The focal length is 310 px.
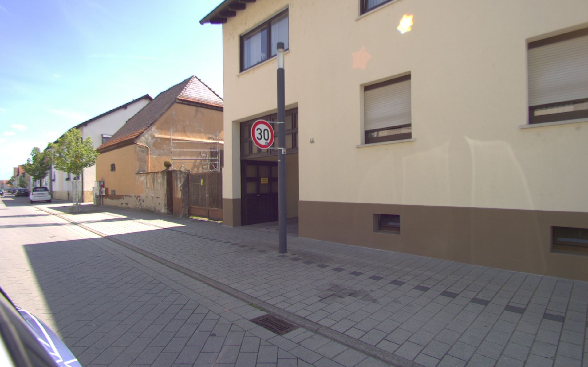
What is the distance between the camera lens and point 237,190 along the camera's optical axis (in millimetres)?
10772

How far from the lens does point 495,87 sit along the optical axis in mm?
5086

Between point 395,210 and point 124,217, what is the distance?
12596mm

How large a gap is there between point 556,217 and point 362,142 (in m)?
3.50

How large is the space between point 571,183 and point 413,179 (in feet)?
7.59

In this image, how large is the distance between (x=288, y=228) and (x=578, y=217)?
6.82m

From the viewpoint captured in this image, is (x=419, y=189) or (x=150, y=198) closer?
(x=419, y=189)

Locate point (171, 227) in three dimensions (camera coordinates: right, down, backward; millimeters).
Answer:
(-4207, 1468, -10414)

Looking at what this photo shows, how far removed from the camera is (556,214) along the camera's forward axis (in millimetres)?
4572

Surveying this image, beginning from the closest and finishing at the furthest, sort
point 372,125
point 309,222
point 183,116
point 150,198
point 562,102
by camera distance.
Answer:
1. point 562,102
2. point 372,125
3. point 309,222
4. point 150,198
5. point 183,116

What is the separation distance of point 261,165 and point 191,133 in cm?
1071

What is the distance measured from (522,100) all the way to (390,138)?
2210 mm

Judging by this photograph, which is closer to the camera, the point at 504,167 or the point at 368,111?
the point at 504,167

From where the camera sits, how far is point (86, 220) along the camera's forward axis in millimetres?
13407

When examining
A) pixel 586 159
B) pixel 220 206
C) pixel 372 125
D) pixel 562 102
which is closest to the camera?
pixel 586 159

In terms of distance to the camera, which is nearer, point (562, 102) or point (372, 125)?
point (562, 102)

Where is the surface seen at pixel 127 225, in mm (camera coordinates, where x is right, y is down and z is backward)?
(-6250, 1514, -11385)

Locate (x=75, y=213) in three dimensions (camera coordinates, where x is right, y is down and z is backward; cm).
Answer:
(-1238, 163, -1713)

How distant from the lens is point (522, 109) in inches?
190

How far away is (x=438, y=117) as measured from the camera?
5705 mm

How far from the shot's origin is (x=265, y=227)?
10.1 metres

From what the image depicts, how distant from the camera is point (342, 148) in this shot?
726 cm

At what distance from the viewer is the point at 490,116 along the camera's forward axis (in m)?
5.16
